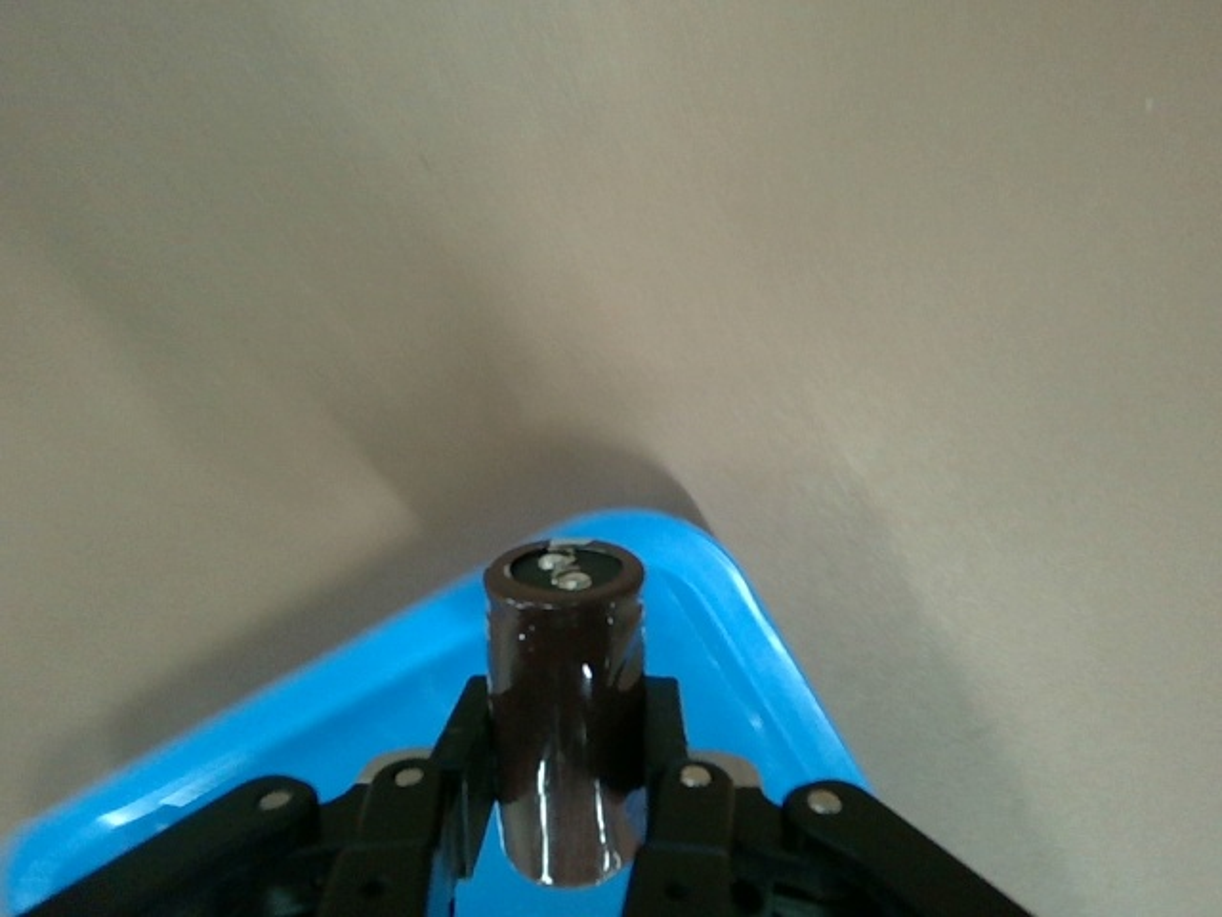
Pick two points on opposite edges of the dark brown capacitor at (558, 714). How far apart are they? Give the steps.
Actual size ~ 2.8 cm
Edges: (491, 715), (646, 713)
Size in the image = sqrt((646 - 491)**2 + (715 - 713)**2) = 155 px
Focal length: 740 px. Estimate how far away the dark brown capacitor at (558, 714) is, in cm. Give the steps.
Distance = focal length * actual size / size in the image = 740 * 2.8 / 155 = 13.4 cm
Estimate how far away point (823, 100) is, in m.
0.198
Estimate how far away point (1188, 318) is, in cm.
21.1
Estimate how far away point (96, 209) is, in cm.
20.9
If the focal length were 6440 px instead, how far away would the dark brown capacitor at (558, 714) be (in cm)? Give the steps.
Distance = focal length * actual size / size in the image = 6440 * 2.8 / 155 = 116.3 cm
